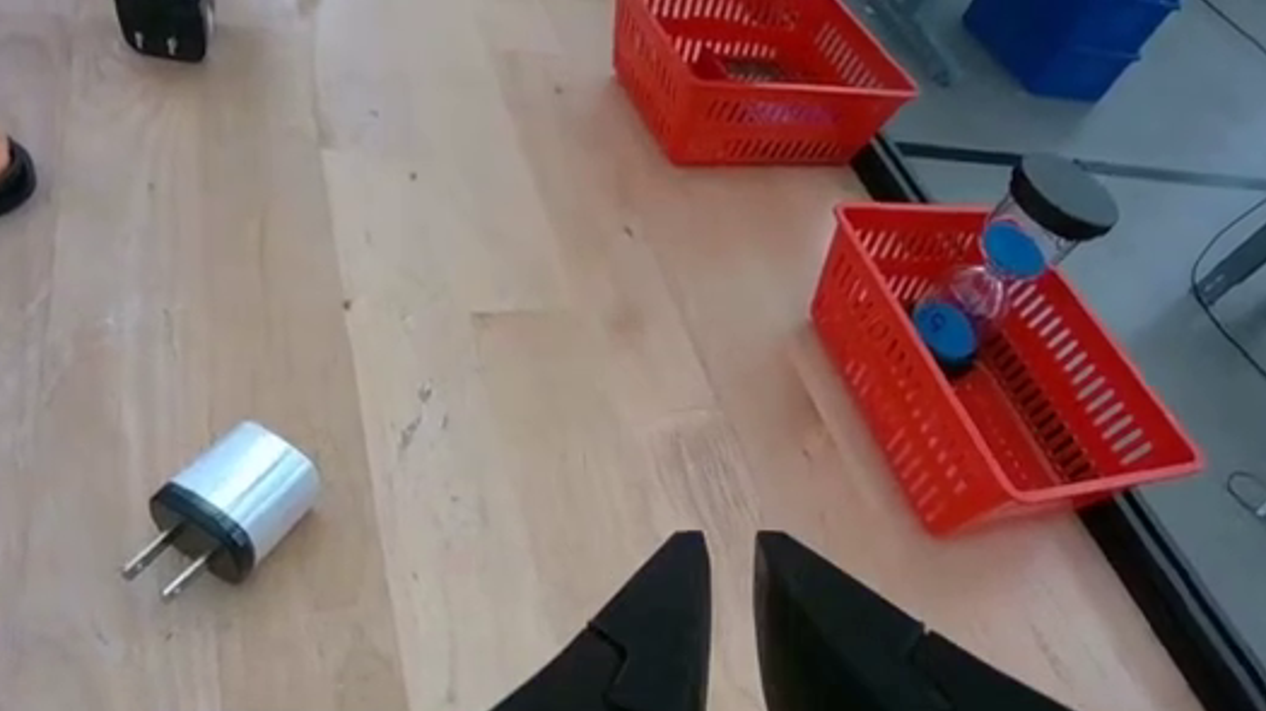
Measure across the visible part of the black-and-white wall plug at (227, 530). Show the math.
Real size ≈ 3.1 cm
Opposite edges: (175, 478), (257, 560)
Size in the image = √((257 - 175)² + (560 - 478)²) = 116 px
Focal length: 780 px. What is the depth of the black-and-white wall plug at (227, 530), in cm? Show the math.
Distance = focal length × real size / size in the image = 780 × 3.1 / 116 = 20.8 cm
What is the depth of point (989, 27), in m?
2.73
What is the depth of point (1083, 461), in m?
0.35
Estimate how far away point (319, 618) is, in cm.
22.8
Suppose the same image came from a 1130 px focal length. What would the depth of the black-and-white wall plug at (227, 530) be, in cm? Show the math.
Distance = focal length × real size / size in the image = 1130 × 3.1 / 116 = 30.2 cm
